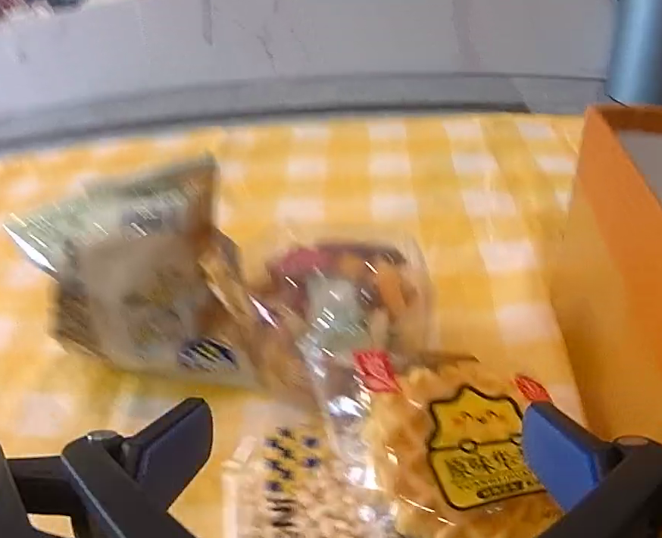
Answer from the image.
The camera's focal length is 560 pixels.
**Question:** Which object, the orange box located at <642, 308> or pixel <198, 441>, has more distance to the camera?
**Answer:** the orange box located at <642, 308>

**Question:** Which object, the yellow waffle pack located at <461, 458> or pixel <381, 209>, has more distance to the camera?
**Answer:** pixel <381, 209>

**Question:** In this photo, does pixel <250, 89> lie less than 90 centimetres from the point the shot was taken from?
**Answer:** no

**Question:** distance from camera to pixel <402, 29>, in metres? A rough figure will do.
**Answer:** Estimated at 1.42 metres.

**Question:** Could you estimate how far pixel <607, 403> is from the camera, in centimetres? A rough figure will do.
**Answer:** 21 centimetres, roughly.

